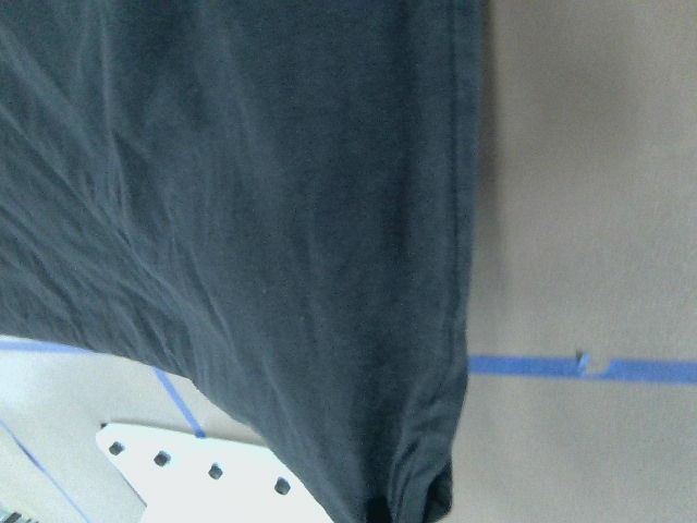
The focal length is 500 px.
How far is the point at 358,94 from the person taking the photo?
146mm

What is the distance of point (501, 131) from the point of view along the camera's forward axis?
0.500 ft

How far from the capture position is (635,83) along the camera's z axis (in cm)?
13.3

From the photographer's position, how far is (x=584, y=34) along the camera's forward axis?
0.430 ft

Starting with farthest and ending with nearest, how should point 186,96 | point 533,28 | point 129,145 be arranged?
point 129,145 → point 186,96 → point 533,28

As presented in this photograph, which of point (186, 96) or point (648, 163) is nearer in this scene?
point (648, 163)

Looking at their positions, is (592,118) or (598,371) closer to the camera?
(592,118)

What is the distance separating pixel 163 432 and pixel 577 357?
1.043 ft

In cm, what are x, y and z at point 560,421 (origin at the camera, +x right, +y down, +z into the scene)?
(8.9, 6.8, 21.2)

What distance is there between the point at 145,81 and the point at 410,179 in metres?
0.109

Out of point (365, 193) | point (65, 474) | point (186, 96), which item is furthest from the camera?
point (65, 474)

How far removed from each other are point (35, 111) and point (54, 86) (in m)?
0.027

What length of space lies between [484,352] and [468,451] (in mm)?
71

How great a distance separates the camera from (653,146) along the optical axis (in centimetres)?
13.9

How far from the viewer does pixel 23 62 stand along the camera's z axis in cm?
23.1

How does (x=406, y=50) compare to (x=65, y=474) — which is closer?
(x=406, y=50)

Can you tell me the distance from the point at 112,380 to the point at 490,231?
13.16 inches

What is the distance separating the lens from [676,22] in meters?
0.122

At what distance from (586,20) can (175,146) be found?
0.478 ft

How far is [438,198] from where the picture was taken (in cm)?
15.5

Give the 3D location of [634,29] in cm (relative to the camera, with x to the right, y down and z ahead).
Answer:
(7.2, -5.8, 12.7)

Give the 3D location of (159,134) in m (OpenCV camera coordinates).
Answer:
(-0.075, -0.049, 0.197)

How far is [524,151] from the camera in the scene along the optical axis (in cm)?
15.4
